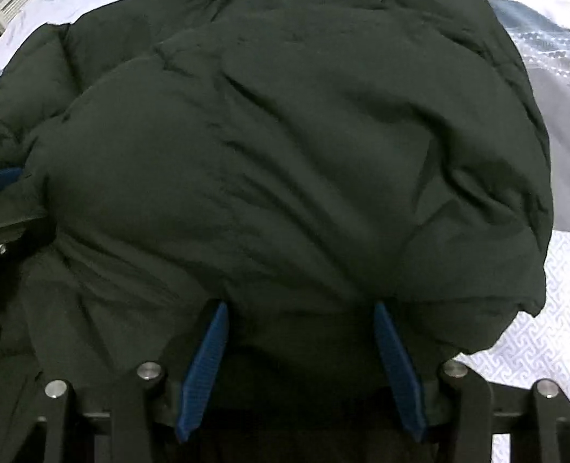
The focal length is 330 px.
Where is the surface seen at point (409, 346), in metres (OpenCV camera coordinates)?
(0.035, 0.033, 0.086)

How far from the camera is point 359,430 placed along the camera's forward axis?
0.112 metres

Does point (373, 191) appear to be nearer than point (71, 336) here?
Yes

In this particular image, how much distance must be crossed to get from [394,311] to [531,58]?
0.261 meters

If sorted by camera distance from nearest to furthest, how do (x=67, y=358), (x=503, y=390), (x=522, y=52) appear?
(x=503, y=390)
(x=67, y=358)
(x=522, y=52)

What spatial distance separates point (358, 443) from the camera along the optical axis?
0.359 feet

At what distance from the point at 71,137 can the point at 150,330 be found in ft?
0.332

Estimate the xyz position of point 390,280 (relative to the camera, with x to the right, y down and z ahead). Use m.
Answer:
(0.036, 0.017, 0.110)

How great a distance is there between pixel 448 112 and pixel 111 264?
0.498 feet

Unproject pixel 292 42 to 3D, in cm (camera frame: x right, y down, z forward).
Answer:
(0.2, -7.9, 12.4)

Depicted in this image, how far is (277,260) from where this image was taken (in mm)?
116

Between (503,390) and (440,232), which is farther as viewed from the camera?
(440,232)

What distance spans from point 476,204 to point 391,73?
58mm

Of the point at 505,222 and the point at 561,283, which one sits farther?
the point at 561,283

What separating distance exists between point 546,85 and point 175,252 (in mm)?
284

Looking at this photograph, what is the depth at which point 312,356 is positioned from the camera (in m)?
0.115

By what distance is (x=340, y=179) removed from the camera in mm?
109

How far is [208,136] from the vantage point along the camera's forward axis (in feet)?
0.399

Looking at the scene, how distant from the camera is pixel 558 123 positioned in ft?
0.561

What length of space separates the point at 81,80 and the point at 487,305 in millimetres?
373

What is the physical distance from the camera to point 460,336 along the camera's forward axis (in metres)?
0.108

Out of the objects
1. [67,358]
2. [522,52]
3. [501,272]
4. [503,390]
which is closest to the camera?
[503,390]

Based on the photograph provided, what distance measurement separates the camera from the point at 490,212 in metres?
0.105
